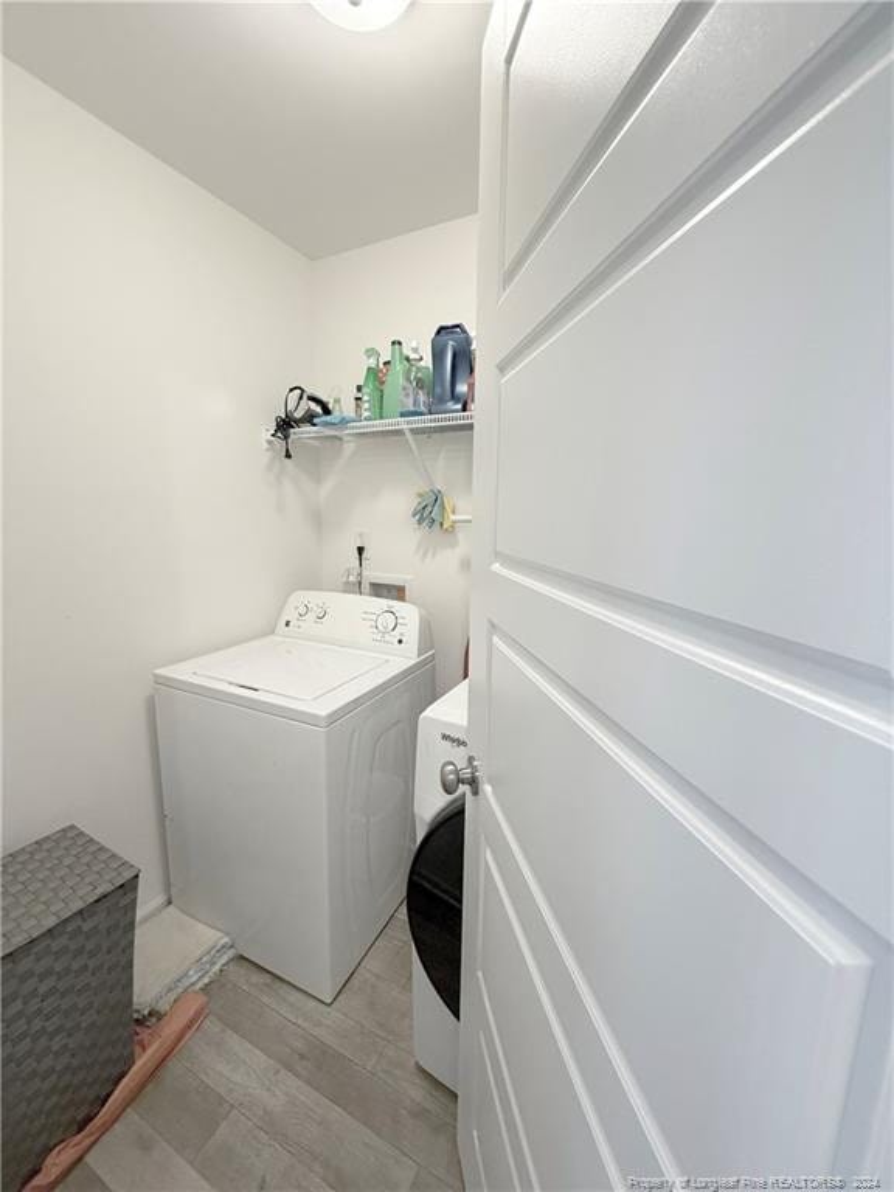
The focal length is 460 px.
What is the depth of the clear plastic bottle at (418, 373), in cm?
190.7
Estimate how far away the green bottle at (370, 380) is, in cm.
197.7
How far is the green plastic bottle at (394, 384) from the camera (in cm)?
188.7
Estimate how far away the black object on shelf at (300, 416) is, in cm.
214.5
